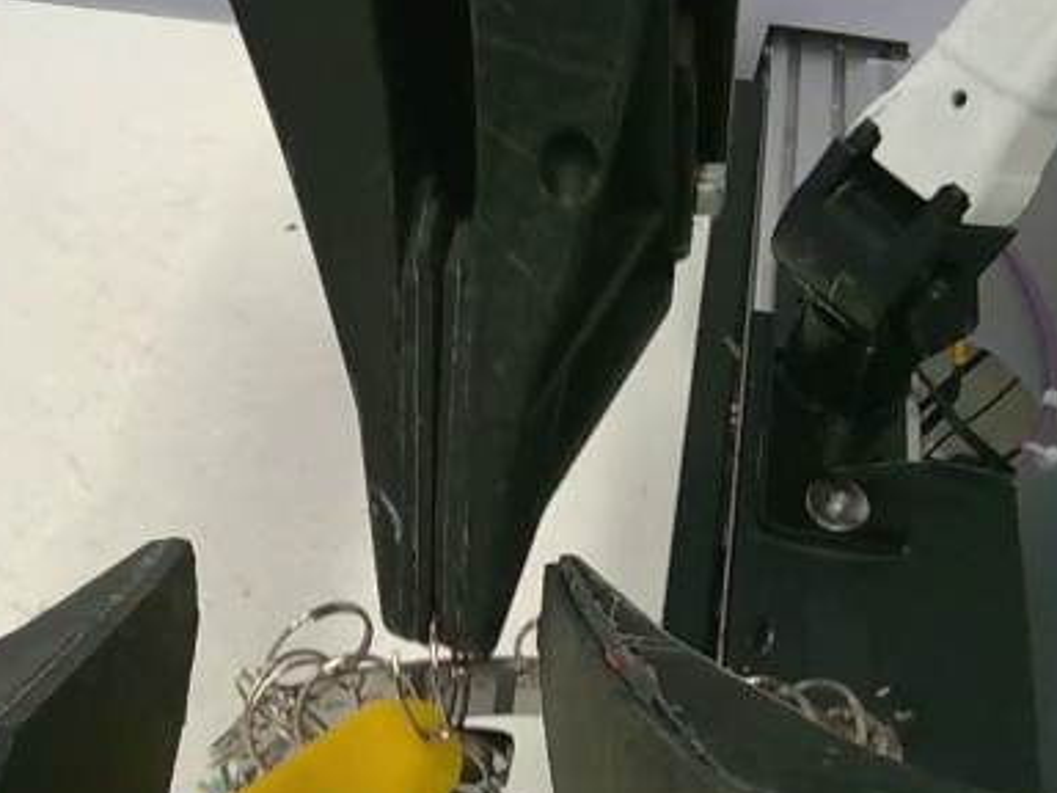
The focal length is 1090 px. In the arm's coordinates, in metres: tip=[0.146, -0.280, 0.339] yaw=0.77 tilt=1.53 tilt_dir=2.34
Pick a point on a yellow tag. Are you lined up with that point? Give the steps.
Yellow tag: pixel (370, 777)
Where the gripper would land if lowered vertically: (378, 695)
Error right in the image ≈ -0.001 m
Error up in the image ≈ -0.013 m
Image right, in the arm's axes = (cos(yaw), sin(yaw)) = (cos(0.77), sin(0.77)) = (0.718, 0.696)
Image up, in the arm's axes = (-sin(yaw), cos(yaw)) = (-0.696, 0.718)
Move = error right * image right + error up * image up = -0.001 * (0.718, 0.696) + (-0.013) * (-0.696, 0.718) = (0.008, -0.010) m
Target = tip + move = (0.146, -0.280) + (0.008, -0.010) = (0.154, -0.290) m
Distance to move = sqrt(0.008^2 + (-0.010)^2) = 0.013 m
Lined up (within 0.02 m)? 0.013 < 0.02, so yes
